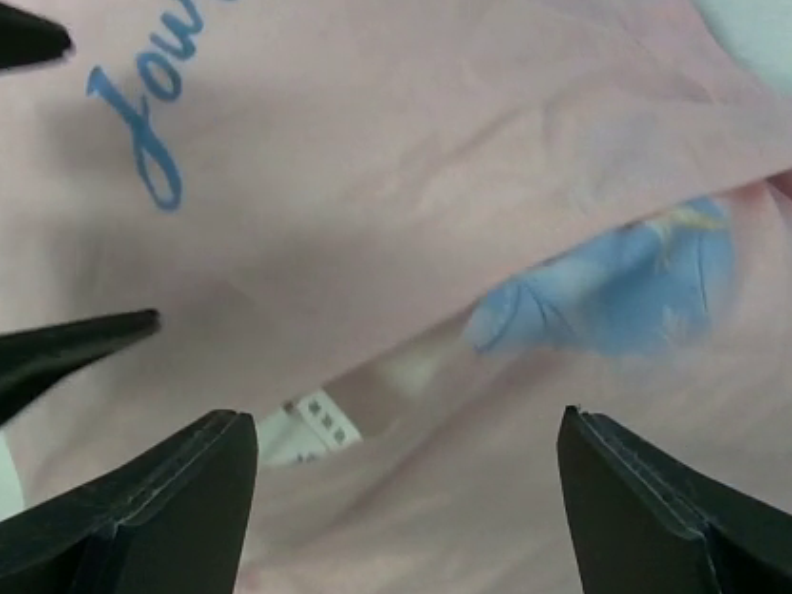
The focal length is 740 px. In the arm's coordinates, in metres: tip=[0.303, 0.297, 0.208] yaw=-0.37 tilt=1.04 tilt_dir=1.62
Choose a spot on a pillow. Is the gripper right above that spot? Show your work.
Pillow: at (408, 370)
Going straight down, the gripper lands at: (556, 400)
Error right in the image ≈ -0.036 m
Error up in the image ≈ 0.009 m
Image right, in the arm's axes = (cos(yaw), sin(yaw)) = (cos(-0.37), sin(-0.37)) = (0.932, -0.362)
Image up, in the arm's axes = (-sin(yaw), cos(yaw)) = (0.362, 0.932)
Move = error right × image right + error up × image up = -0.036 × (0.932, -0.362) + 0.009 × (0.362, 0.932) = (-0.030, 0.021) m
Goal = tip + move = (0.303, 0.297) + (-0.030, 0.021) = (0.273, 0.318) m
Length of the move = √((-0.030)² + 0.021²) = 0.037 m
Lined up (within 0.02 m)? 0.037 ≥ 0.02, so no
